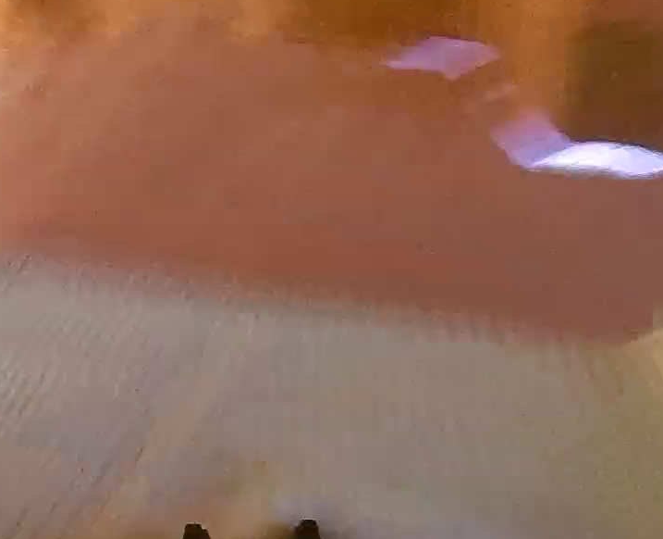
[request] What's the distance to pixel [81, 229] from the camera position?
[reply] ~22.4 centimetres
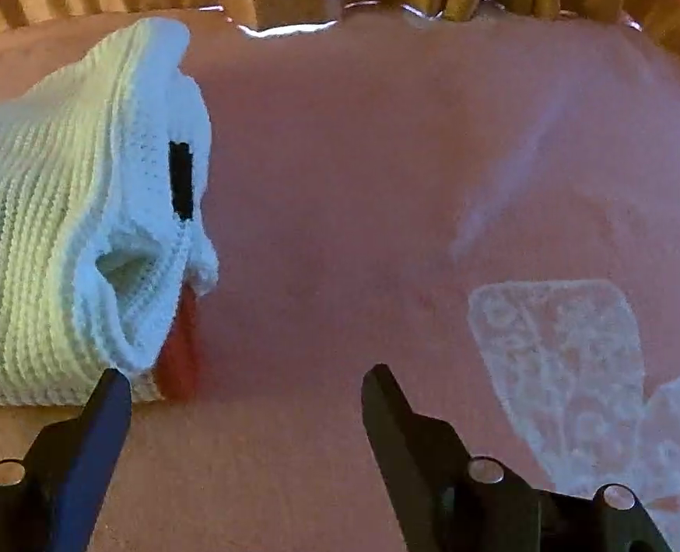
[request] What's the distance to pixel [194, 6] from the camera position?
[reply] ~47.0 centimetres
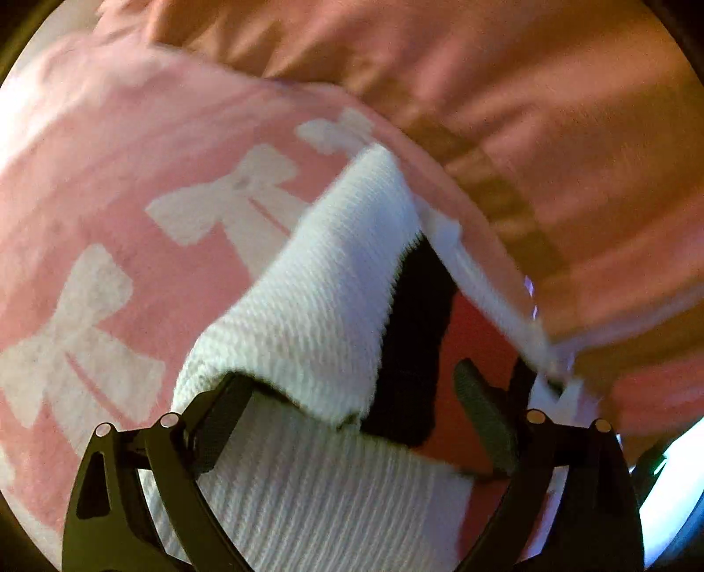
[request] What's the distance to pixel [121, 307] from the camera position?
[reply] ~9.5 centimetres
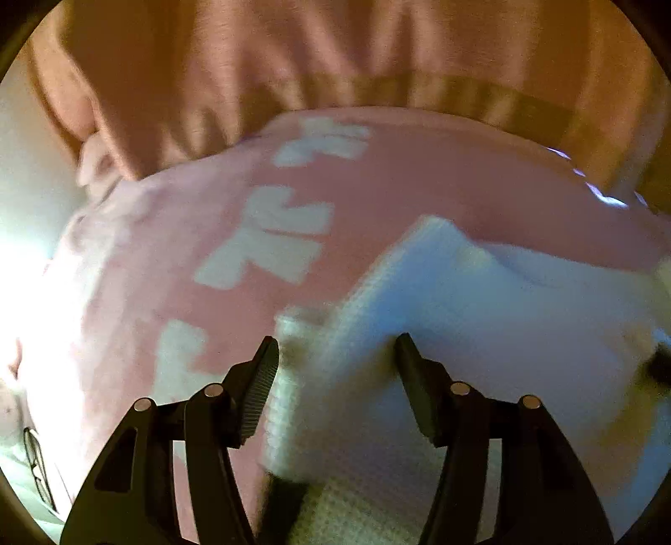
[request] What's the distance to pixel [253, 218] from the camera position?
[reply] ~20.8 centimetres
